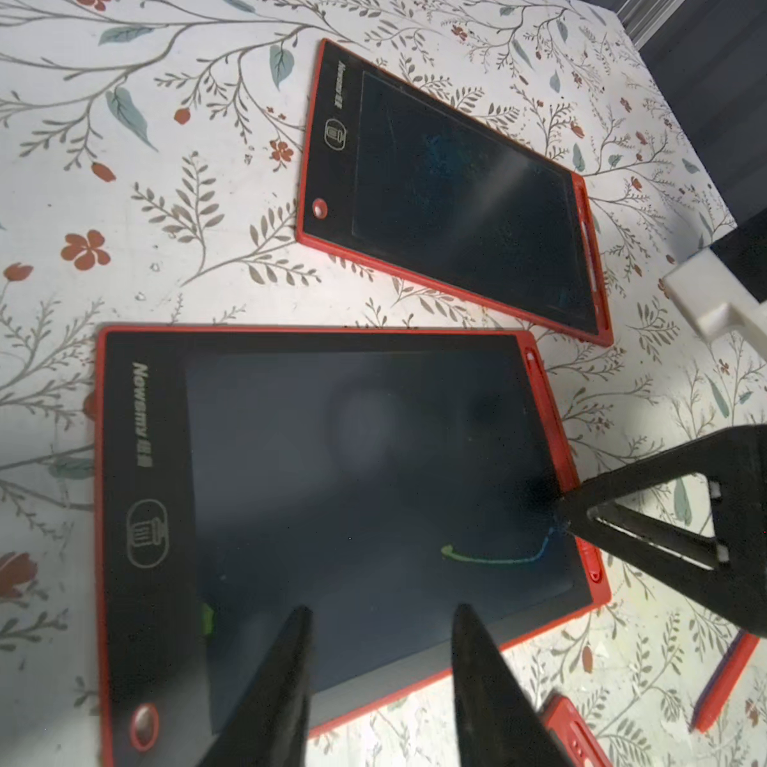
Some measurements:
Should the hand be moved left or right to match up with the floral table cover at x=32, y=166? Left
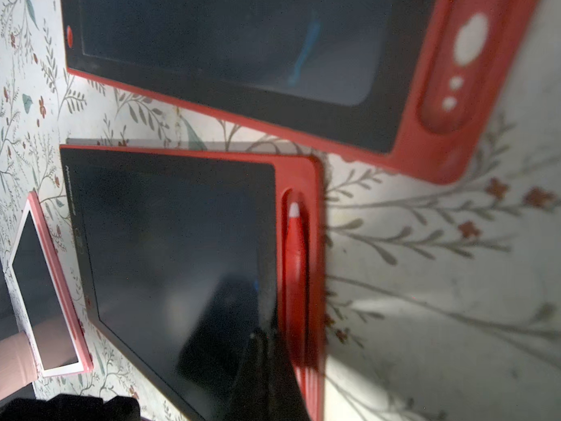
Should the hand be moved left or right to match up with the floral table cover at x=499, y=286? Right
